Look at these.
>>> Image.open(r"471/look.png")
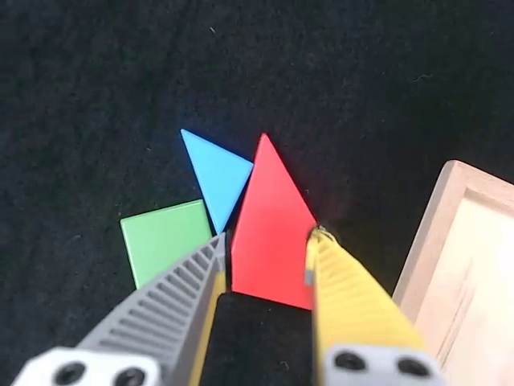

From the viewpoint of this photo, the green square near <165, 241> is 0.15 m away.
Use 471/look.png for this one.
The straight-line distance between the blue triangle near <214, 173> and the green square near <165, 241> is 0.03 m.
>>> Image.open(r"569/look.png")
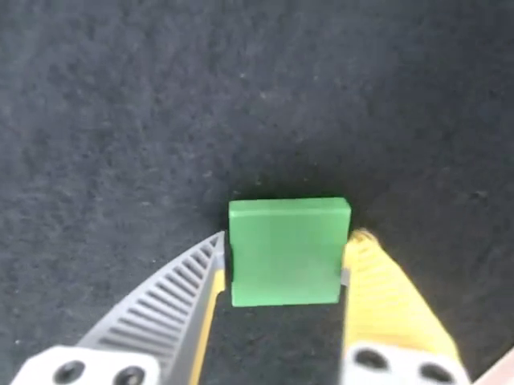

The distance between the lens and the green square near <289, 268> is 0.11 m.
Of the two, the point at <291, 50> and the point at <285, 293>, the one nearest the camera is the point at <291, 50>.
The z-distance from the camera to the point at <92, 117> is 0.10 m.
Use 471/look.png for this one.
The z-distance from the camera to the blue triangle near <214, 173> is 0.15 m.
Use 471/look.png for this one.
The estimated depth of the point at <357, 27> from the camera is 0.17 m.
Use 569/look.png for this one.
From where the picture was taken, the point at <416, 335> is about 0.08 m away.
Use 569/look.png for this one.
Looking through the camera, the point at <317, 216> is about 0.10 m away.
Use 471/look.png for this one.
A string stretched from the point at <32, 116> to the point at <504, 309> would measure 0.23 m.
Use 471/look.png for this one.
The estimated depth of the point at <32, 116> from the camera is 0.16 m.
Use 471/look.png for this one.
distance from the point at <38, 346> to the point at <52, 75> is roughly 0.12 m
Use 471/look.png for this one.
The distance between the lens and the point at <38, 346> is 0.16 m.
